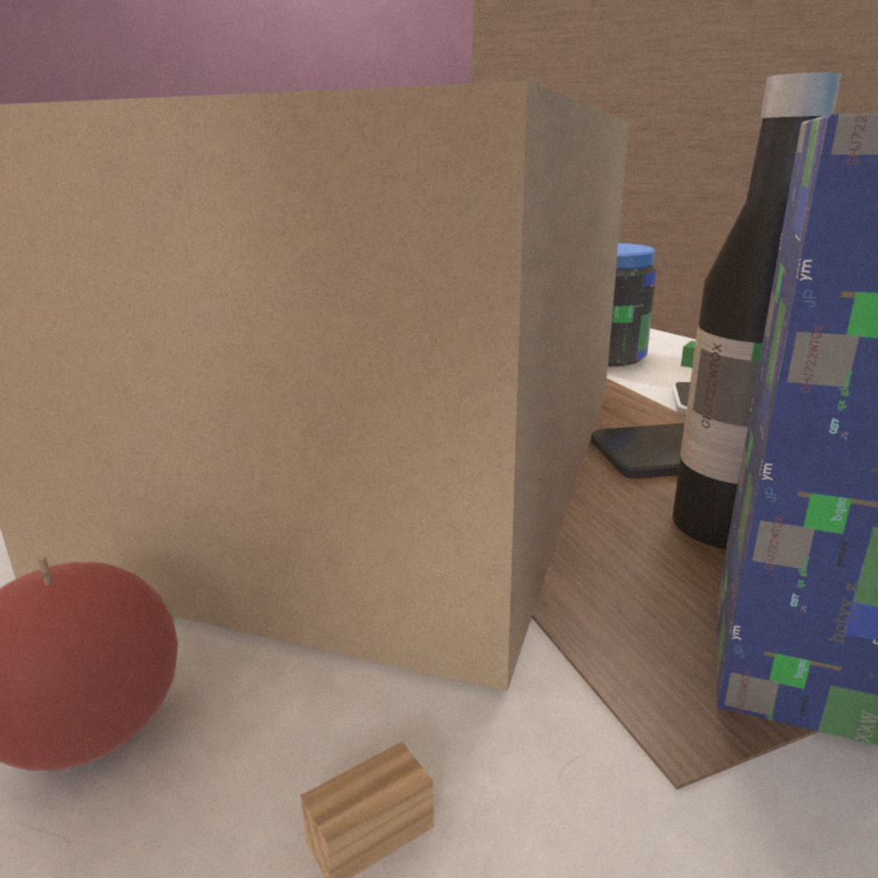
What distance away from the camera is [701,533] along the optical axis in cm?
37.8

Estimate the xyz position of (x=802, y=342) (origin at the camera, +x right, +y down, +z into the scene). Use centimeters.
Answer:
(11.1, -2.9, 20.9)

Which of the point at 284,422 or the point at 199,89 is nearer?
the point at 284,422

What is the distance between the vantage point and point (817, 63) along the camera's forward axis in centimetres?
318.4

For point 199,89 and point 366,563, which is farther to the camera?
point 199,89

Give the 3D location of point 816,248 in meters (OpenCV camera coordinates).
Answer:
(0.109, -0.055, 0.198)

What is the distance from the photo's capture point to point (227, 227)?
23.9 centimetres

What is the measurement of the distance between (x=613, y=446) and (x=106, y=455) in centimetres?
32.5

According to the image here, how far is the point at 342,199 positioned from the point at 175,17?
29.33 inches

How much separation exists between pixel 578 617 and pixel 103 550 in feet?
0.74

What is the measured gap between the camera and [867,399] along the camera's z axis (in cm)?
20.8

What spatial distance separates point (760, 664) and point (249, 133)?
0.26 m

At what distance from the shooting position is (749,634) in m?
0.25

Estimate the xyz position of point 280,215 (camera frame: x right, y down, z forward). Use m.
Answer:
(-0.053, -0.075, 0.231)

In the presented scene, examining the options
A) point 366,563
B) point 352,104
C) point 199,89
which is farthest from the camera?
point 199,89

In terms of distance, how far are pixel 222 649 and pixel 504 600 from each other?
134 mm

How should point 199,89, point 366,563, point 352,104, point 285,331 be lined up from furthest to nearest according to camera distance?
point 199,89, point 366,563, point 285,331, point 352,104

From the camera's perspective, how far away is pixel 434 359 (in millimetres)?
233

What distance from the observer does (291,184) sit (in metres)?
0.23

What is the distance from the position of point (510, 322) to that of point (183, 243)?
0.404ft

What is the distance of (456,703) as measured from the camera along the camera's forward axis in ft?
0.90

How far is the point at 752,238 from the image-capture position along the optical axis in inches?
12.72
